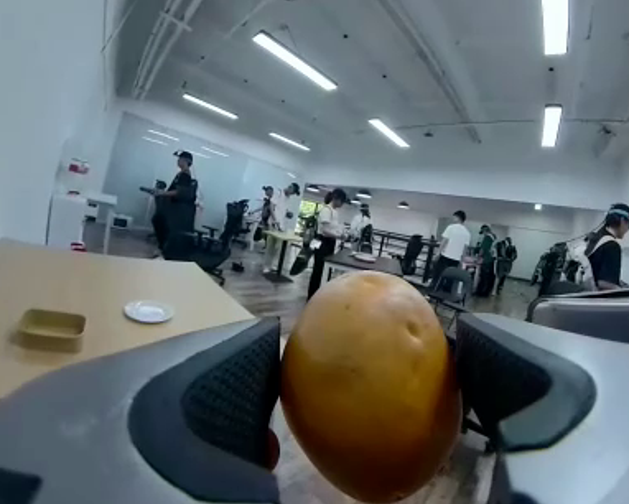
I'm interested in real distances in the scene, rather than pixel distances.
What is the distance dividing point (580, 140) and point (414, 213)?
147.15 inches

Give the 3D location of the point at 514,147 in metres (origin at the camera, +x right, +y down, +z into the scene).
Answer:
(3.769, -1.871, 3.469)

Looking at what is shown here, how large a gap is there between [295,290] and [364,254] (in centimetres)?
119.1

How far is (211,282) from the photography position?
3.868ft

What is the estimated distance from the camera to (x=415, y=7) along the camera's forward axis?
154.6 cm

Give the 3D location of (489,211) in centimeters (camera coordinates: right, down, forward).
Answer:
(401.5, -79.9, 479.6)

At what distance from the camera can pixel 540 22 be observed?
3.397 ft

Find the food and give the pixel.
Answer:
(368, 351)

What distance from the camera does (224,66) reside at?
3939 mm

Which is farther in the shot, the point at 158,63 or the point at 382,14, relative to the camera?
the point at 158,63

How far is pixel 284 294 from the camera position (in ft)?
11.124

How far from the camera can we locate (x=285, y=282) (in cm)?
392.8

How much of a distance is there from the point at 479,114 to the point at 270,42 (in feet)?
11.006

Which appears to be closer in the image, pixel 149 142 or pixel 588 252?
pixel 588 252

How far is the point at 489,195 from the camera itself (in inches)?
153.75

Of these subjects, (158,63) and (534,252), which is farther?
(534,252)

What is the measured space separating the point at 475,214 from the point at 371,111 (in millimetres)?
3331

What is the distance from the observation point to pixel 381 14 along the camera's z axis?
1.870 metres
